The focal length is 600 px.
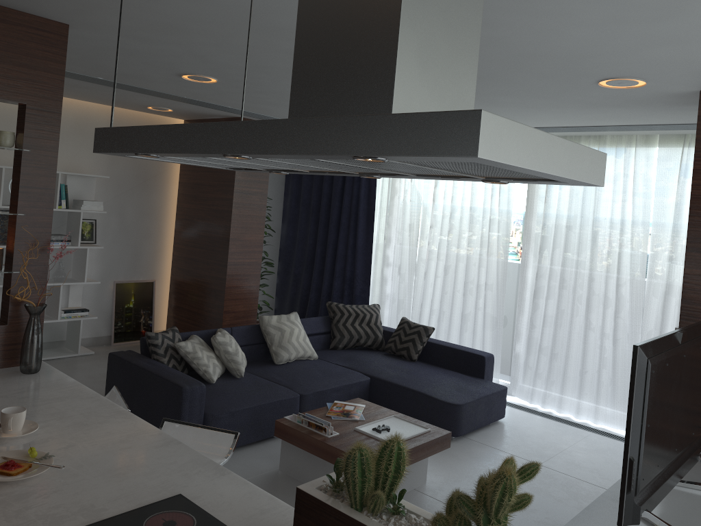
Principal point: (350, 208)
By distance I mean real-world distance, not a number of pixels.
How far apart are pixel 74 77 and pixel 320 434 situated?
331 cm

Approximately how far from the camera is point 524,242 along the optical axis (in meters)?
5.99

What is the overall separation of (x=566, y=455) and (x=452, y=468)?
1.03 meters

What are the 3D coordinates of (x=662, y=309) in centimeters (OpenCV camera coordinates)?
(257, 83, 498)

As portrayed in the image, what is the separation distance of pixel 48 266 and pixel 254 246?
3372mm

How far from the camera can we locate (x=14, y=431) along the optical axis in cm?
227

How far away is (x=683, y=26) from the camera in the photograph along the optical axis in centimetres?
239

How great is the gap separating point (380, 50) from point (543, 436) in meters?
4.71

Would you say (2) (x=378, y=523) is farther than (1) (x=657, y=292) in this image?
No

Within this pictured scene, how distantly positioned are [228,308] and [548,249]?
10.7 feet

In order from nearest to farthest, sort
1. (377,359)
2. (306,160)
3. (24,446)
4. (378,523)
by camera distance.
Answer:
(306,160) → (378,523) → (24,446) → (377,359)

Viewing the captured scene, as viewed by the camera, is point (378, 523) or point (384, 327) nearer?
point (378, 523)

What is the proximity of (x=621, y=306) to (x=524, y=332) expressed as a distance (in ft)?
3.16

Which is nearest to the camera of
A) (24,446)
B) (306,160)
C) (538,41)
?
(306,160)

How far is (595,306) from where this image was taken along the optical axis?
5388 millimetres

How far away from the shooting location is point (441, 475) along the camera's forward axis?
4.02m

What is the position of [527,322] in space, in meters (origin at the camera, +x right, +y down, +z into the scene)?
(1.70, 1.09, 5.82)

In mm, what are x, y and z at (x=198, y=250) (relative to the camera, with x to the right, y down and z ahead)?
(-1668, 452, 6622)

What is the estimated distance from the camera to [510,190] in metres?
6.03

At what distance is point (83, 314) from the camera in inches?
239

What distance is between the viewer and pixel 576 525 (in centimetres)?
248

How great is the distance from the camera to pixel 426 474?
12.7 ft

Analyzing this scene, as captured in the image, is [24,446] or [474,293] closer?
[24,446]
